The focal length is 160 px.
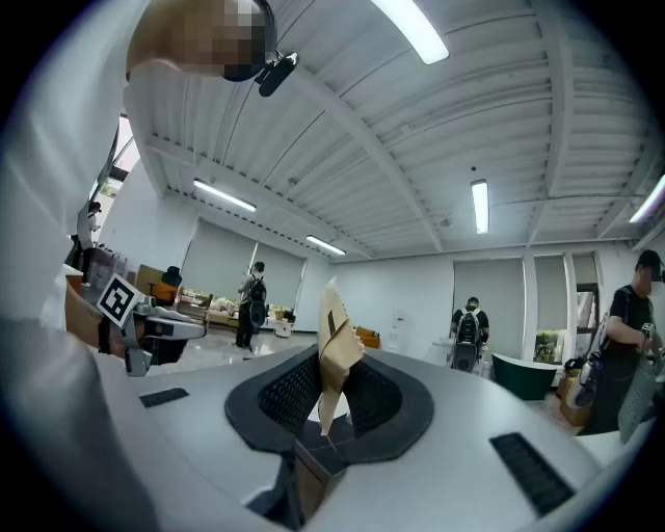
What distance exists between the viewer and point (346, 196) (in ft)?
7.983

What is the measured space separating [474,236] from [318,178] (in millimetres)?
3225

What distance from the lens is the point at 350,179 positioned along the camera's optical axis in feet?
6.690

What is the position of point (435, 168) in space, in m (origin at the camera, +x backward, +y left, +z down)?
(-1.526, -1.238, -1.200)

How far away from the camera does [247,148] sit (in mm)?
1635

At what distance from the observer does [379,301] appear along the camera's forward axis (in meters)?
4.132

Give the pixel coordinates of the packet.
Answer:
(336, 353)

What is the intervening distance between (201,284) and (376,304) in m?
4.662

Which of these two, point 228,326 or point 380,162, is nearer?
point 380,162

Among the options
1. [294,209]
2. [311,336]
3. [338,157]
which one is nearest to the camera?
[338,157]

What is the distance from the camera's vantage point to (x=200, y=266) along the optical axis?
3.241m

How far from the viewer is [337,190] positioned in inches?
91.37

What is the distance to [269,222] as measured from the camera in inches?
151.74

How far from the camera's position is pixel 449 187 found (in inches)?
67.84

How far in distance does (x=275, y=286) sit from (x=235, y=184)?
10.320 feet

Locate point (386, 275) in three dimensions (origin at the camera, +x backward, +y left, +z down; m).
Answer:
(-4.222, -1.439, 0.241)

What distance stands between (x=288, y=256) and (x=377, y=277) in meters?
2.828

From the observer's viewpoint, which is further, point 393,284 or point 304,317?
point 304,317
